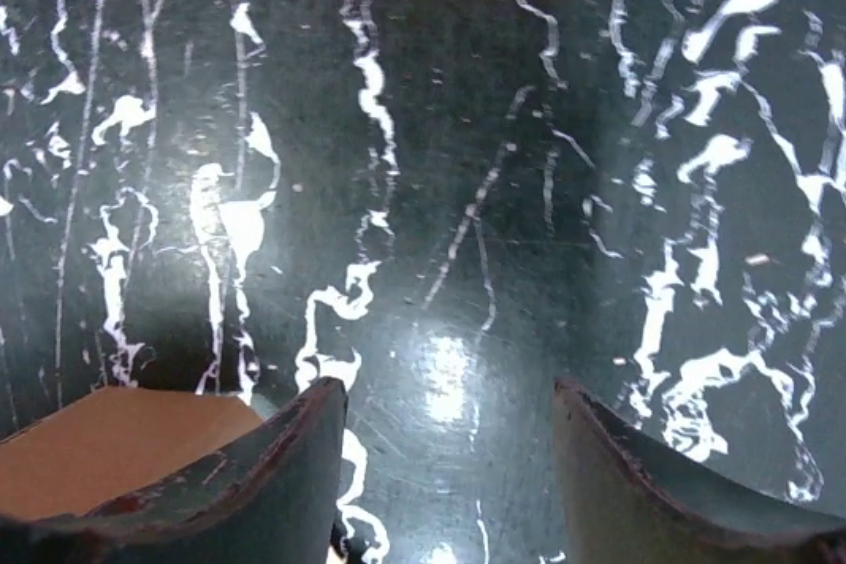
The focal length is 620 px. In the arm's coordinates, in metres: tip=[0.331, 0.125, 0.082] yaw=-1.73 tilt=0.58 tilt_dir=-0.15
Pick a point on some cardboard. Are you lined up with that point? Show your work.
Cardboard: at (121, 439)
Going straight down, the gripper lands at: (453, 312)
Gap right in the picture ≈ -0.102 m
Gap up in the picture ≈ -0.028 m
Picture right, in the arm's axes = (cos(yaw), sin(yaw)) = (cos(-1.73), sin(-1.73)) = (-0.159, -0.987)
Picture up, in the arm's axes = (-sin(yaw), cos(yaw)) = (0.987, -0.159)
Move = gap right × picture right + gap up × picture up = -0.102 × (-0.159, -0.987) + (-0.028) × (0.987, -0.159) = (-0.011, 0.105) m
New position = tip + move = (0.331, 0.125) + (-0.011, 0.105) = (0.320, 0.230) m
Distance to move = √((-0.011)² + 0.105²) = 0.106 m
Lined up (within 0.02 m)? 0.106 ≥ 0.02, so no
